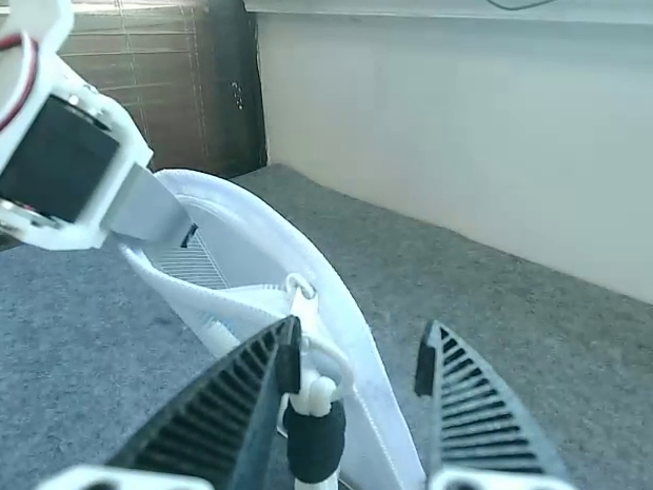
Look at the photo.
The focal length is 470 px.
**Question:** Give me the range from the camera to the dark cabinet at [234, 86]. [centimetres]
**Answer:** Its depth is about 79 centimetres.

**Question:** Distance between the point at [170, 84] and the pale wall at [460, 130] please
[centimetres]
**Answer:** They're about 43 centimetres apart.

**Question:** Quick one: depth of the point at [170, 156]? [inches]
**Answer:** It's 30 inches away.

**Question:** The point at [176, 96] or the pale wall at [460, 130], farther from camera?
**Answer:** The point at [176, 96], it's more distant.

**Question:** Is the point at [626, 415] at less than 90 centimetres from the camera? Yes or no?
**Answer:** yes

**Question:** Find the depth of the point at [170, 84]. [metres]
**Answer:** About 0.71 metres from the camera.

